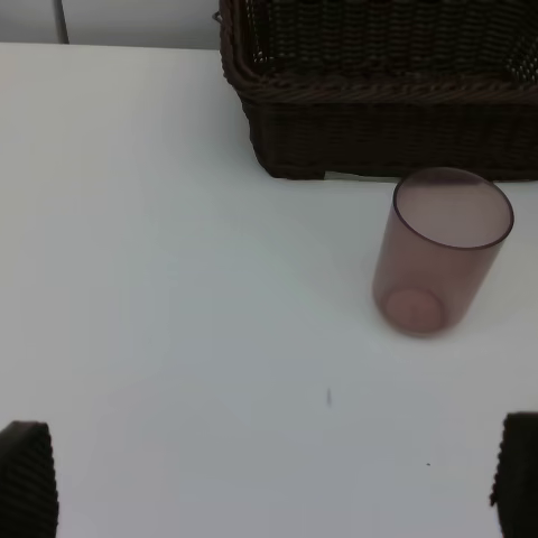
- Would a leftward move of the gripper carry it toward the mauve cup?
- nope
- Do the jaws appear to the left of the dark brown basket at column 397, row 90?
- yep
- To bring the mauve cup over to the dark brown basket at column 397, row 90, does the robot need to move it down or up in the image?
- up
